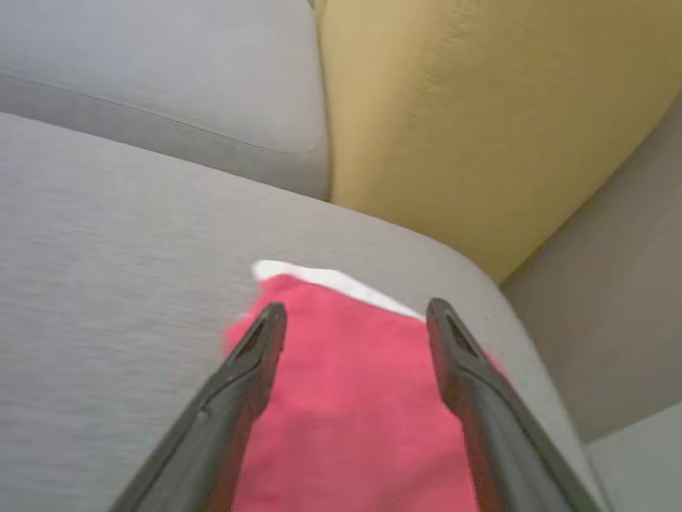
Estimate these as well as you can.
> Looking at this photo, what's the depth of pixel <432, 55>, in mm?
Somewhere near 353 millimetres.
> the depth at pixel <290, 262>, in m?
I'd estimate 0.256 metres.
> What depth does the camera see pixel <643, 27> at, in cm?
Looks like 33.1 centimetres.
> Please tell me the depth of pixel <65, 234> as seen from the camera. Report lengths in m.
It's about 0.196 metres away.
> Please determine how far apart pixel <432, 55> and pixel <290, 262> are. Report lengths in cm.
roughly 25.6 centimetres
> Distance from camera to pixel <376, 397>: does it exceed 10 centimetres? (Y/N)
Y
